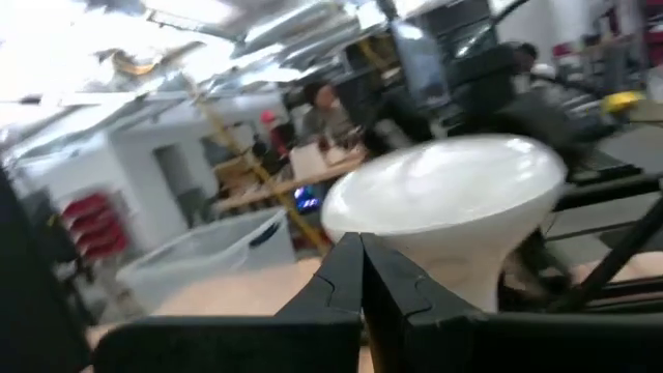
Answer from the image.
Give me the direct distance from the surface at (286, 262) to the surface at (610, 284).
781mm.
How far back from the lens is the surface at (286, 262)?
990mm.
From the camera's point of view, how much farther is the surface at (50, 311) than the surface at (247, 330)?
859mm.
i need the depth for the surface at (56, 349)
899mm.
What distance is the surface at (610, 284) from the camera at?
699mm.
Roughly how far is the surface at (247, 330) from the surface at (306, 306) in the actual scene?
26mm.
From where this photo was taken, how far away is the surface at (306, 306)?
60mm.
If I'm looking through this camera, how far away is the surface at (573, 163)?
213mm.
